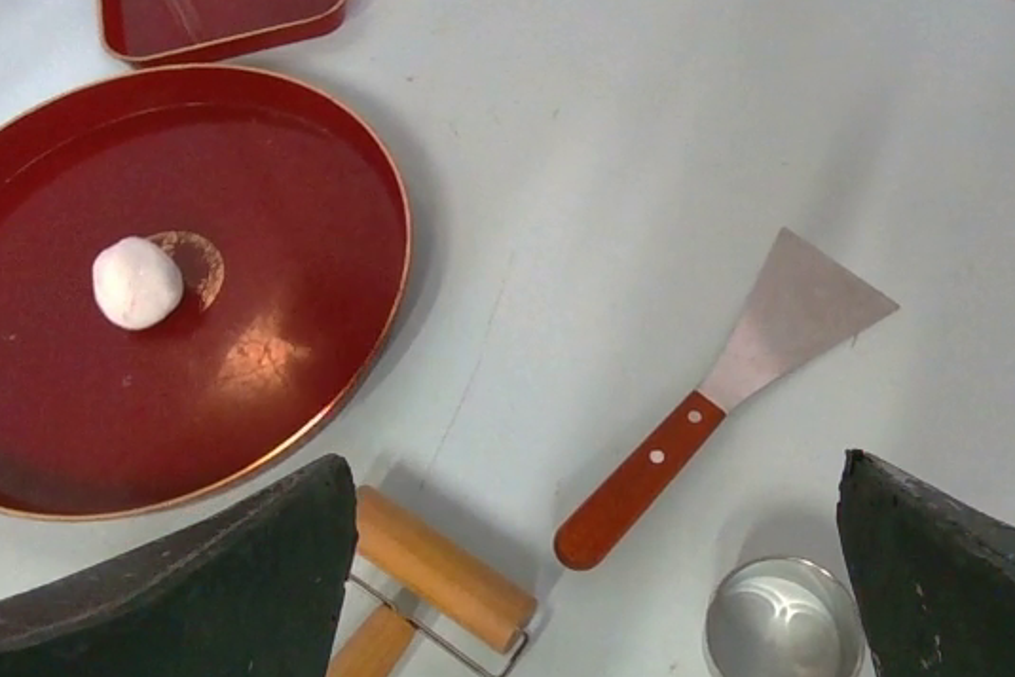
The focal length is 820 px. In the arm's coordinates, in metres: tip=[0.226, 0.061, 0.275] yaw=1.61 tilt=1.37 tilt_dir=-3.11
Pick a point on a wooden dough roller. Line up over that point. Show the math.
Wooden dough roller: pixel (465, 590)
Spot straight below the gripper: (597, 673)
Gap right in the image ≈ -0.060 m
Gap up in the image ≈ 0.032 m
Image right, in the arm's axes = (cos(yaw), sin(yaw)) = (cos(1.61), sin(1.61)) = (-0.039, 0.999)
Image up, in the arm's axes = (-sin(yaw), cos(yaw)) = (-0.999, -0.039)
Move = gap right × image right + gap up × image up = -0.060 × (-0.039, 0.999) + 0.032 × (-0.999, -0.039) = (-0.030, -0.061) m
Goal = tip + move = (0.226, 0.061) + (-0.030, -0.061) = (0.196, 0.000) m
Length of the move = √((-0.030)² + (-0.061)²) = 0.068 m
Lined up already (within 0.02 m)? 0.068 ≥ 0.02, so no
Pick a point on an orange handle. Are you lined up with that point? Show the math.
Orange handle: pixel (617, 505)
Spot straight below the gripper: (597, 673)
Gap right in the image ≈ 0.010 m
Gap up in the image ≈ 0.076 m
Image right, in the arm's axes = (cos(yaw), sin(yaw)) = (cos(1.61), sin(1.61)) = (-0.039, 0.999)
Image up, in the arm's axes = (-sin(yaw), cos(yaw)) = (-0.999, -0.039)
Move = gap right × image right + gap up × image up = 0.010 × (-0.039, 0.999) + 0.076 × (-0.999, -0.039) = (-0.076, 0.007) m
Goal = tip + move = (0.226, 0.061) + (-0.076, 0.007) = (0.150, 0.068) m
Length of the move = √((-0.076)² + 0.007²) = 0.076 m
Lined up (within 0.02 m)? 0.076 ≥ 0.02, so no
